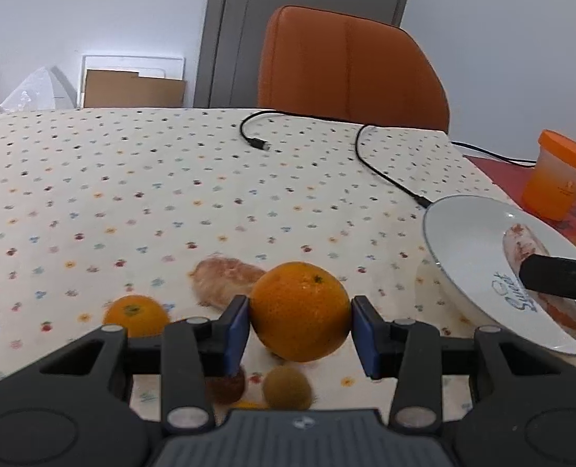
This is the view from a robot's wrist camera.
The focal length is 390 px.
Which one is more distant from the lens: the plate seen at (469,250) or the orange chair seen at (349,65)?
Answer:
orange chair
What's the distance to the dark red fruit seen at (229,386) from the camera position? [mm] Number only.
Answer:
182
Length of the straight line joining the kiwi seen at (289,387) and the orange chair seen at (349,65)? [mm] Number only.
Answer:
670
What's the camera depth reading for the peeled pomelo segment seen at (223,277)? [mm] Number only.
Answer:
245
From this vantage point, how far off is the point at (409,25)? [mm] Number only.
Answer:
1527
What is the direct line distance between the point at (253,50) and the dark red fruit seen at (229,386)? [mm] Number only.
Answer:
1632
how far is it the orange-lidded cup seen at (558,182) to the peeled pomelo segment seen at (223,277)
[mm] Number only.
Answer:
464
